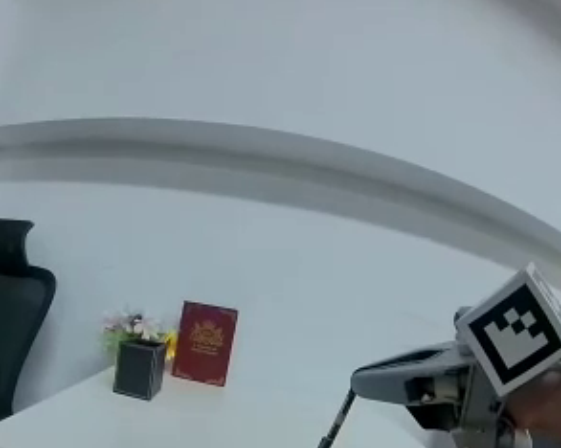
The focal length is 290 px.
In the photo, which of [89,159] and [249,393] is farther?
[89,159]

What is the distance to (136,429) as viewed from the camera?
1.116 feet

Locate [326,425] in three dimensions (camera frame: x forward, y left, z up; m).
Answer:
(0.557, -0.127, -0.444)

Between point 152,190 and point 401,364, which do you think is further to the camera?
point 152,190

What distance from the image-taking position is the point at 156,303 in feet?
2.659

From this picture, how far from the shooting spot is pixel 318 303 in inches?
35.26

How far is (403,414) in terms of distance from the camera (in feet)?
2.603

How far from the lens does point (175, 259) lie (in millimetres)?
860

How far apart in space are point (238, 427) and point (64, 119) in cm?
100.3

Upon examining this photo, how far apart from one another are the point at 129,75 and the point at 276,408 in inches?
41.92

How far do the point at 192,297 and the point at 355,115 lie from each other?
0.735 metres

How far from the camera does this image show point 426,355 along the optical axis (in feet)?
0.830

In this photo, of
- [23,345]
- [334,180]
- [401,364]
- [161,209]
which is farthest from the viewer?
[334,180]

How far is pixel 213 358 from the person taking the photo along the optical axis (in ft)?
2.316

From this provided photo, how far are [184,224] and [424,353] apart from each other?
0.786m

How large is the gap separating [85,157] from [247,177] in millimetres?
578

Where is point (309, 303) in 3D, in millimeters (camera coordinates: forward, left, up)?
(890, -95, -241)

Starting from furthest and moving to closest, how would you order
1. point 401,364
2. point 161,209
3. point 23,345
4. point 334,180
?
point 334,180 → point 161,209 → point 23,345 → point 401,364

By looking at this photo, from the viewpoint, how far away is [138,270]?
0.831 m

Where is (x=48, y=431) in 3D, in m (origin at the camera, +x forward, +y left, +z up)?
(0.249, 0.326, -0.278)

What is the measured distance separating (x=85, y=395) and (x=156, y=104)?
80.5 centimetres

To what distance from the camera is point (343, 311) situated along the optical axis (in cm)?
90.3

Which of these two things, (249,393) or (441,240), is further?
(441,240)
